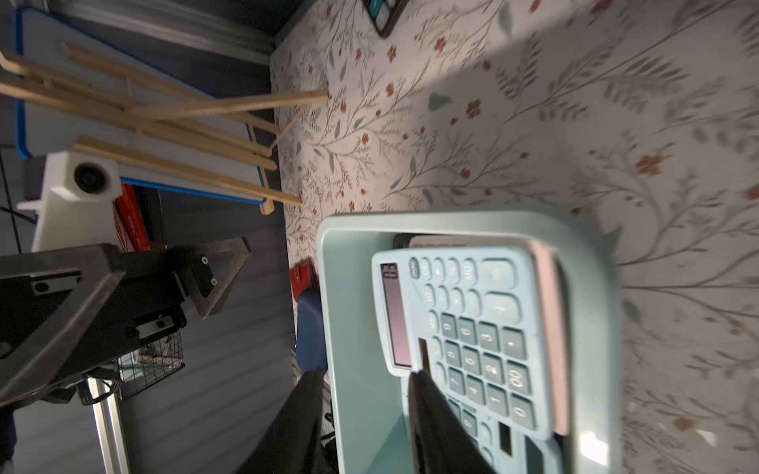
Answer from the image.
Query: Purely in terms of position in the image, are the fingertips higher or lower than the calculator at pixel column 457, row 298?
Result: lower
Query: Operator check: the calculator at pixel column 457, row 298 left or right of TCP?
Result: right
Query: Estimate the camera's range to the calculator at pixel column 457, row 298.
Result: about 21.0 cm
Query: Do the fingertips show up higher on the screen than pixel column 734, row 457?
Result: yes
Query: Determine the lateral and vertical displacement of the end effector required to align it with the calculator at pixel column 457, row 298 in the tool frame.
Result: 6.9 cm right, 5.0 cm down
